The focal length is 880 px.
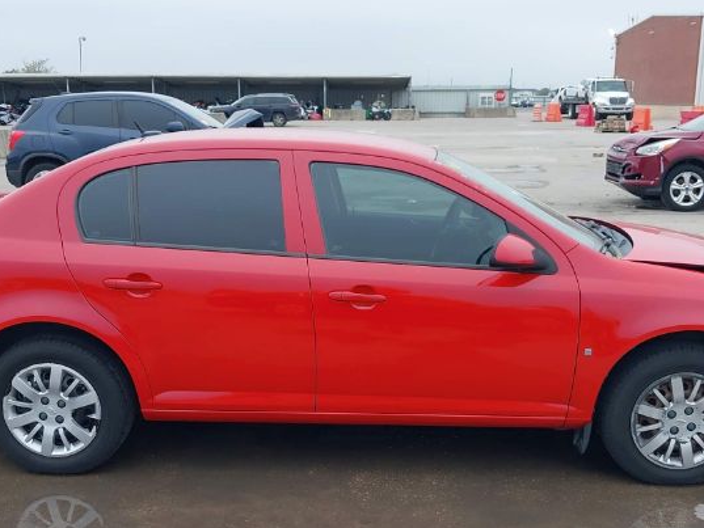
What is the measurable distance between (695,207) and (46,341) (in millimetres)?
11225

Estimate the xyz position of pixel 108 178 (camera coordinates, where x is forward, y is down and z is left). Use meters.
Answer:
(4.36, -0.42, 1.20)

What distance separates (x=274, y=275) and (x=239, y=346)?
38 centimetres

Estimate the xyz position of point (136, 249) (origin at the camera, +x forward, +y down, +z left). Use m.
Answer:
(4.22, -0.07, 1.03)

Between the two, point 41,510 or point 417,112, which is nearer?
point 41,510

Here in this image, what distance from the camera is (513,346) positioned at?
160 inches

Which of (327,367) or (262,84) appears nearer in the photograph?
(327,367)

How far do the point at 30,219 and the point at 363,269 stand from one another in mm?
1661

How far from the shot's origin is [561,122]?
47.8 metres

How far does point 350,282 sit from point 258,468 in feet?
3.80

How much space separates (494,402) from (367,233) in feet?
3.32

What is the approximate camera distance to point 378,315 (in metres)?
4.06

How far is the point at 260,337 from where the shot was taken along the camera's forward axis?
13.6 ft

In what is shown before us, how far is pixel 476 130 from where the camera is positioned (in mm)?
38893

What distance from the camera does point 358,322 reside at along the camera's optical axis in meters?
4.08

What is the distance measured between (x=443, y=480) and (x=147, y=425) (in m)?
1.82

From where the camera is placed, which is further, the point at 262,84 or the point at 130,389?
the point at 262,84

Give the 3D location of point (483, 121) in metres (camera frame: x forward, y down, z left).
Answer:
(51.70, -8.35, -7.68)

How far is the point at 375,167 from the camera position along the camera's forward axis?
14.1ft

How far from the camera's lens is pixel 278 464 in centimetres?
453

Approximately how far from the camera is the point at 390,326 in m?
4.07
